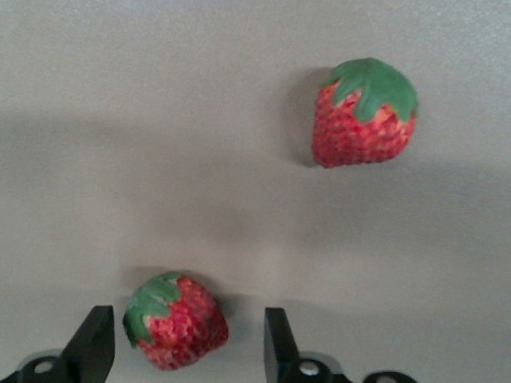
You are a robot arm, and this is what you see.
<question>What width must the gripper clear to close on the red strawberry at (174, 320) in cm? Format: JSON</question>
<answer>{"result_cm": 3.3}</answer>
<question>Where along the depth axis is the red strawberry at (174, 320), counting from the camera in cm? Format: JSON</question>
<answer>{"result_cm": 14.3}</answer>
